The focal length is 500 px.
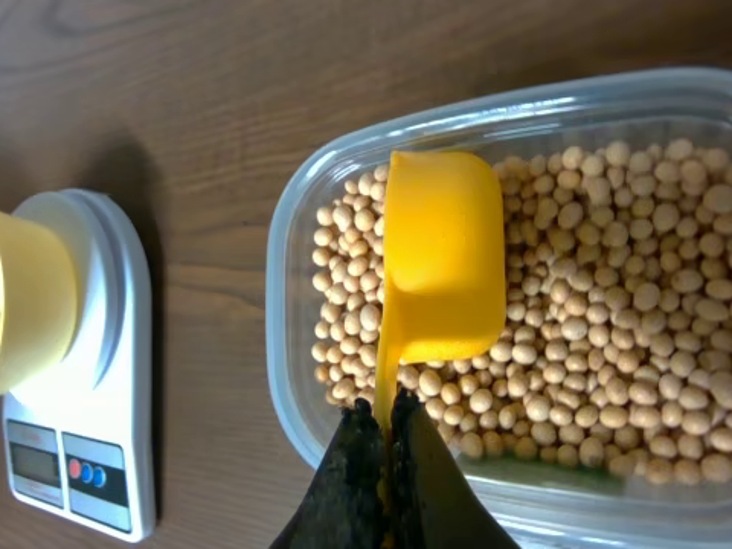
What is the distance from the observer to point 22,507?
390mm

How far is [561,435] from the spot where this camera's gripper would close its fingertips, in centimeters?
7.6

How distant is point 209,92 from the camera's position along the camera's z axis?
0.30 meters

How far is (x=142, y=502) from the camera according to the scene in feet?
0.97

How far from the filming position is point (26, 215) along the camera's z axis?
0.32 meters

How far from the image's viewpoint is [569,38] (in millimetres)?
198

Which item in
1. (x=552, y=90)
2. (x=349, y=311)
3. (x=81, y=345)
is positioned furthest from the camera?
(x=81, y=345)

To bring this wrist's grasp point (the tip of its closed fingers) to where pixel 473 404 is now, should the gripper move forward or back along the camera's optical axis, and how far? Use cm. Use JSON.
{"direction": "forward", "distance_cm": 5.9}

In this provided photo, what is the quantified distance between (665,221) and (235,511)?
0.843ft

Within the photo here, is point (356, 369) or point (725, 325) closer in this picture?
point (725, 325)

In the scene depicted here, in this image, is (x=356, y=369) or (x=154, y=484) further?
(x=154, y=484)

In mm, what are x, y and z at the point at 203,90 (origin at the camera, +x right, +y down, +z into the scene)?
(-100, -114, 305)

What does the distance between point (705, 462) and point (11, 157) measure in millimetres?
514

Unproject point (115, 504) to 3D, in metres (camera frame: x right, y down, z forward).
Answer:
(-0.154, 0.141, 0.304)

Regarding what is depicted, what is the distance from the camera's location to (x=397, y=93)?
0.24 meters

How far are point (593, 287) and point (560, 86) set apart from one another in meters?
0.06

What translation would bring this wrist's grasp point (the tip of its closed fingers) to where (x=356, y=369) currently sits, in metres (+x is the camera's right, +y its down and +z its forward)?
(-0.004, -0.002, 0.075)

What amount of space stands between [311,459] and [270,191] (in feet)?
0.52

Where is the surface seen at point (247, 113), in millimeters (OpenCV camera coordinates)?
(-68, -93, 286)

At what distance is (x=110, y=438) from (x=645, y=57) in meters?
0.34

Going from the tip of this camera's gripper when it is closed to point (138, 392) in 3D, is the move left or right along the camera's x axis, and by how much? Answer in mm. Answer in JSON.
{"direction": "left", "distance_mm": 137}

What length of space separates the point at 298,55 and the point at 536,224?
181 mm

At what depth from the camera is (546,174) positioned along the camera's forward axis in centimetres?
15.0

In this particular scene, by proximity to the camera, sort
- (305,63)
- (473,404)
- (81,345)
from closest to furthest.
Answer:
1. (473,404)
2. (305,63)
3. (81,345)

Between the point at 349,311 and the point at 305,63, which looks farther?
the point at 305,63

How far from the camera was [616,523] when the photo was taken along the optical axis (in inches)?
4.79

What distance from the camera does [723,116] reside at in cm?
11.5
